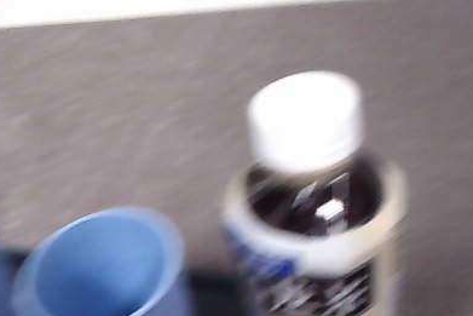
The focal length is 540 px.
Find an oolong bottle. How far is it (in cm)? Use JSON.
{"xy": [316, 257], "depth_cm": 17.8}
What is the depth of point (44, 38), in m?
0.747
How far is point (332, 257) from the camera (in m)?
0.177
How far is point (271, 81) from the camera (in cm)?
55.3
